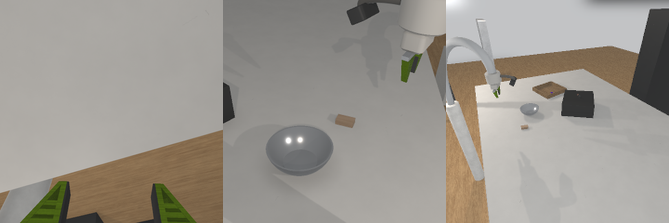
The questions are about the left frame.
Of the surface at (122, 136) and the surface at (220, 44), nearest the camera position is the surface at (220, 44).
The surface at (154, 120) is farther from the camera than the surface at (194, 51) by 5 cm.
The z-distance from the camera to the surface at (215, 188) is 144 cm.
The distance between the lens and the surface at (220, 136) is 125 cm.
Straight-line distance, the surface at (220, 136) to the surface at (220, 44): 111 cm.
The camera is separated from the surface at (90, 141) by 32 cm.
